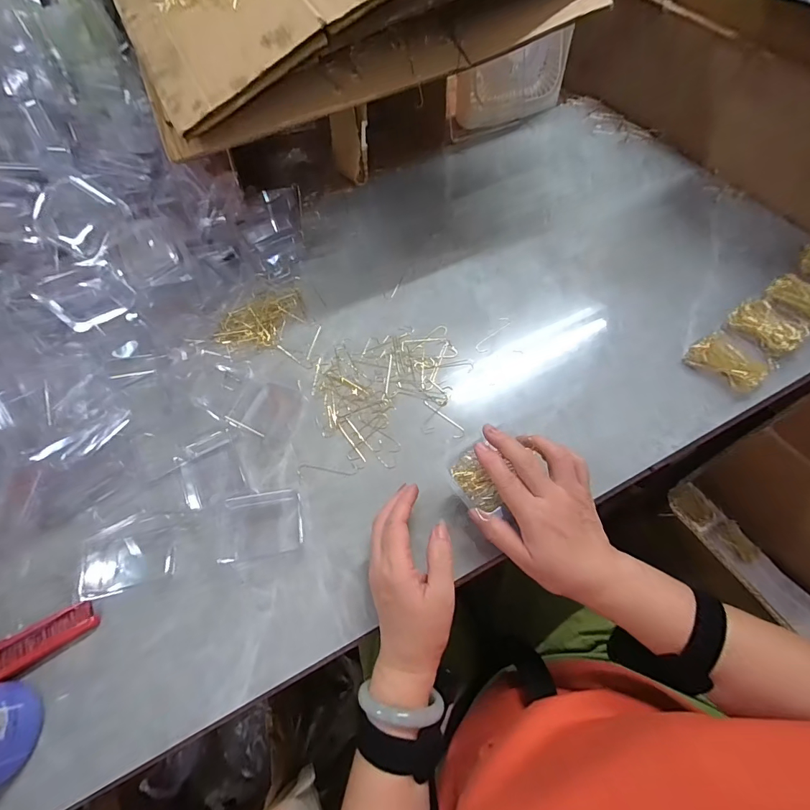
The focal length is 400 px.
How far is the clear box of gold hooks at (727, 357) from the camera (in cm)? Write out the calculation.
Edge pixels: (693, 344), (763, 381)
Real size: about 8.9 cm
Apparent size = sqrt((763 - 693)^2 + (381 - 344)^2) = 79 px
Depth = focal length * real size / apparent size = 400 * 8.9 / 79 = 45.1 cm
